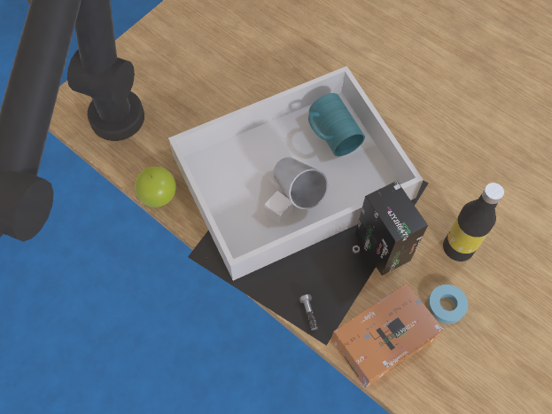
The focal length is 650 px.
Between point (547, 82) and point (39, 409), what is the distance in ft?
5.25

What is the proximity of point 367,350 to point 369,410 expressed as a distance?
849mm

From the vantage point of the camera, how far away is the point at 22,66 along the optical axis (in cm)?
90.1

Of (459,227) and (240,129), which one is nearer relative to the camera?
(459,227)

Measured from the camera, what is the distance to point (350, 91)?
137.6 cm

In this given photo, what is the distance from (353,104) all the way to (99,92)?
0.52 meters

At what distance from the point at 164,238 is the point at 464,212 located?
1208 millimetres

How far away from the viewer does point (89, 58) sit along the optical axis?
1192 millimetres

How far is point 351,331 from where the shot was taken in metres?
1.13

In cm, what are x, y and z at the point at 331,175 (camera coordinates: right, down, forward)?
(11.3, -6.5, 133.2)

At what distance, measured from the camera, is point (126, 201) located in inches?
85.90

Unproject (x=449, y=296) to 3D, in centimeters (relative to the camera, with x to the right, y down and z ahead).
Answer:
(31.9, 16.5, 121.3)

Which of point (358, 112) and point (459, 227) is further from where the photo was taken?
point (358, 112)

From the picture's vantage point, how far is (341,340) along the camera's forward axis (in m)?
1.12

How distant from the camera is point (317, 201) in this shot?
1250 mm

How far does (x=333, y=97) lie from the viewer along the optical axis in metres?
1.33

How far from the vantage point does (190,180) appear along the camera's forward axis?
1245 millimetres

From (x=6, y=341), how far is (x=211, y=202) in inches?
41.16

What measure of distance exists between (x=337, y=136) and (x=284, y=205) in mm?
175

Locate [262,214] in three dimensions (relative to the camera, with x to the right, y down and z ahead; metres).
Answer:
(-0.026, 0.016, 1.293)
